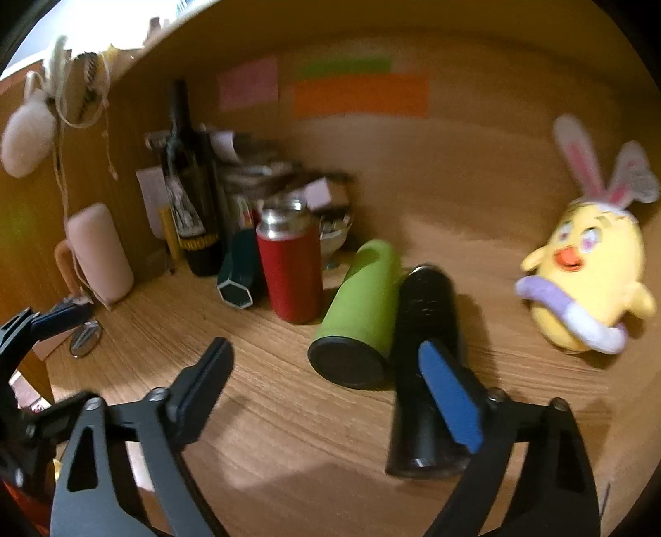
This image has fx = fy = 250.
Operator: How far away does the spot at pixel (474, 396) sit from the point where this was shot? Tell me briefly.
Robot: About 6.3 cm.
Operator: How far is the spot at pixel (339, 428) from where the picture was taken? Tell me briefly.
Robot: Close to 17.8 cm.
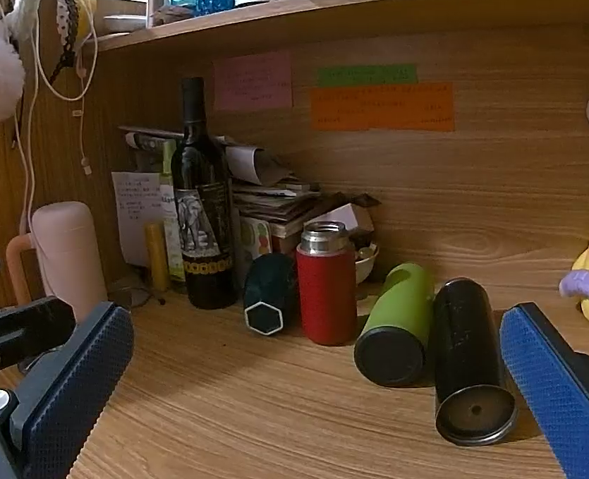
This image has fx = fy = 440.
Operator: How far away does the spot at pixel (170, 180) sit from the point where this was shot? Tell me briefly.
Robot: About 56.9 cm.
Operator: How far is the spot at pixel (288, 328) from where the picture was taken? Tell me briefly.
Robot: Close to 51.0 cm.
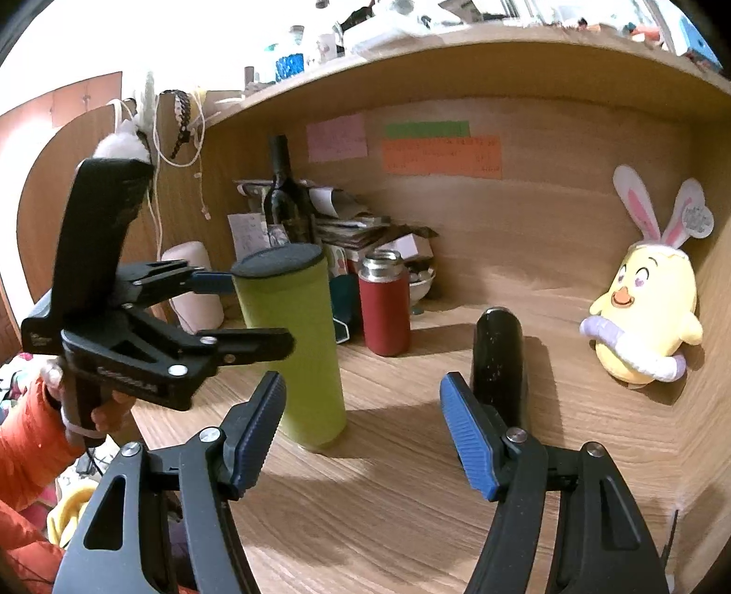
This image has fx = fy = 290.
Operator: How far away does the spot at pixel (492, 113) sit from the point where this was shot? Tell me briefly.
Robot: About 33.7 cm.
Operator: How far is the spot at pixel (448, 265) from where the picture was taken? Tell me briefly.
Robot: Close to 49.3 cm.
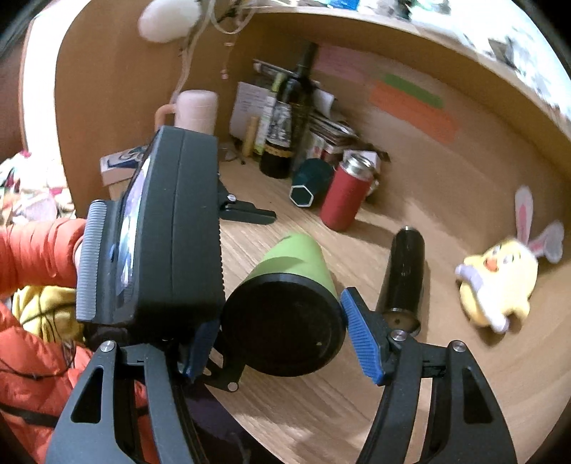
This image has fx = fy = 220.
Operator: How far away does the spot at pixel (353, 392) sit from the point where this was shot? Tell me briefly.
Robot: About 18.2 cm.
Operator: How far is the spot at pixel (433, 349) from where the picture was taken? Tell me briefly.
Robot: Close to 6.6 cm.
